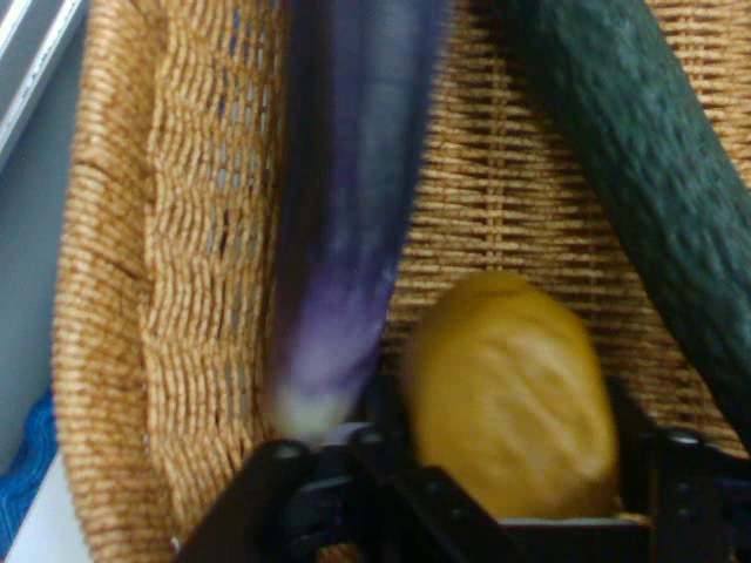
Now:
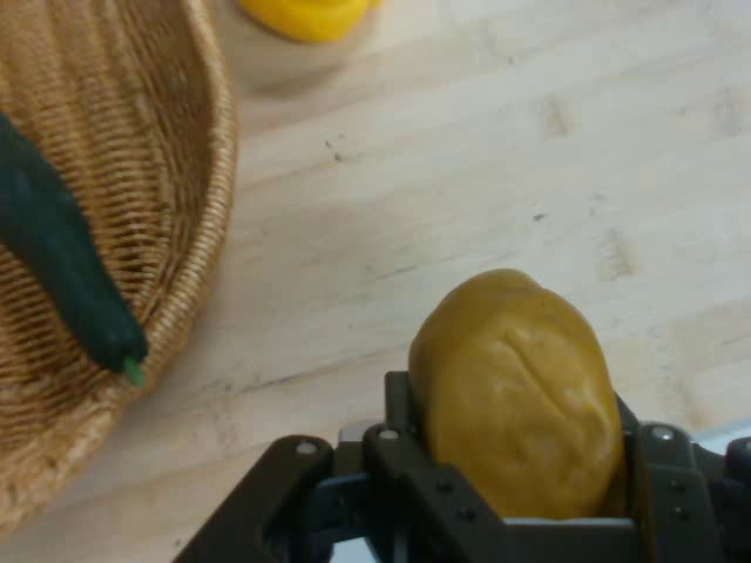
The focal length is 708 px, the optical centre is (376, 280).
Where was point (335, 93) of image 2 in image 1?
out of view
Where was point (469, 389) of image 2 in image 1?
moved
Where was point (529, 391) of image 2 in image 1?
moved
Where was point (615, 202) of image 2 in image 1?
out of view
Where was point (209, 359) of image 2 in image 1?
out of view
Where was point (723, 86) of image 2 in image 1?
out of view
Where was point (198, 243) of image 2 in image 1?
out of view
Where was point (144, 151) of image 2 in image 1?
out of view
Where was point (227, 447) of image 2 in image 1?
out of view
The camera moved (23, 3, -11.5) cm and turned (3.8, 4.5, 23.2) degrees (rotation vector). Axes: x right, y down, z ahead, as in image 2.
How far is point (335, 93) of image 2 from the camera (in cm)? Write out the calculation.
Same point in image 1: out of view, so can't triangulate
Depth by eye: about 34.2 cm
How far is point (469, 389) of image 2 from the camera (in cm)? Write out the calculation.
Same point in image 1: it moved, so can't triangulate
Depth by eye: about 14.2 cm
